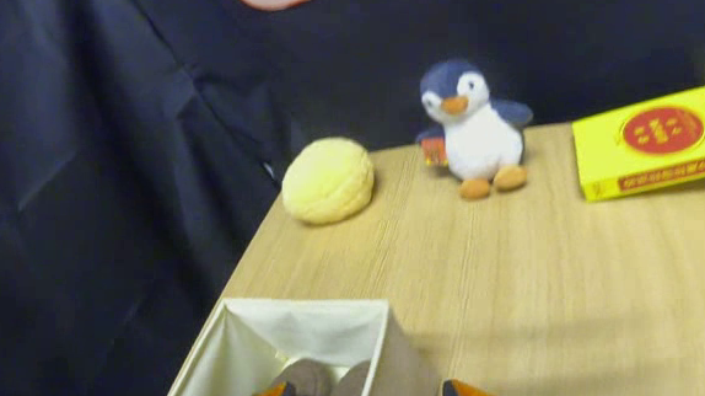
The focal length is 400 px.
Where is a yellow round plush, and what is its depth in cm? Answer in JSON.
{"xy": [328, 181], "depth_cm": 63.9}
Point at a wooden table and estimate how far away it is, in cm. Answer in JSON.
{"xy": [645, 309], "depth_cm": 35.7}
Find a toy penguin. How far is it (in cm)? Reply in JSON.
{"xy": [475, 128], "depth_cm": 55.0}
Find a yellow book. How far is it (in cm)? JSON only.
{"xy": [661, 140], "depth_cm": 42.9}
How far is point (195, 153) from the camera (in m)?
0.983
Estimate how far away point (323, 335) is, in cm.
37.7
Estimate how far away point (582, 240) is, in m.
0.458
